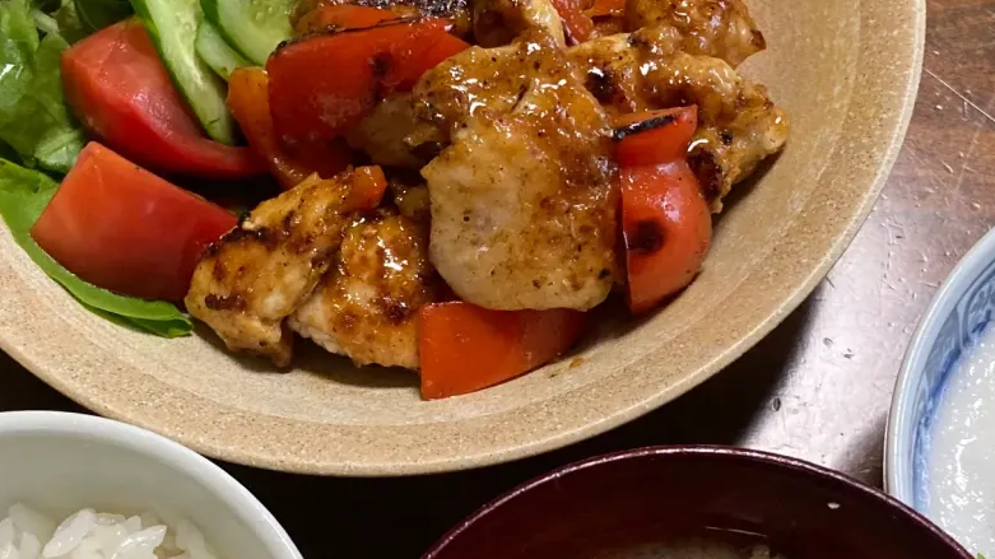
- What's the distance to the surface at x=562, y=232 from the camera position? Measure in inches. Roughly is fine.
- The surface at x=562, y=232 sits about 13 inches away.
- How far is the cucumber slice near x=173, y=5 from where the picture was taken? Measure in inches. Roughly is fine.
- That's 14 inches.
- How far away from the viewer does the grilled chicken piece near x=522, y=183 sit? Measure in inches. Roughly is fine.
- Maybe 13 inches.
